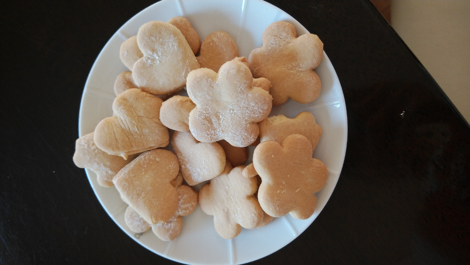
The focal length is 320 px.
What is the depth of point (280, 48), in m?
0.240
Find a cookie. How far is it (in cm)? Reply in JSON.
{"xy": [227, 104], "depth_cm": 22.6}
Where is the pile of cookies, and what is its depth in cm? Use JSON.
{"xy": [209, 130], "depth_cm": 23.0}
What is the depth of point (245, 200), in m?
0.247
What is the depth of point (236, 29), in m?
0.254
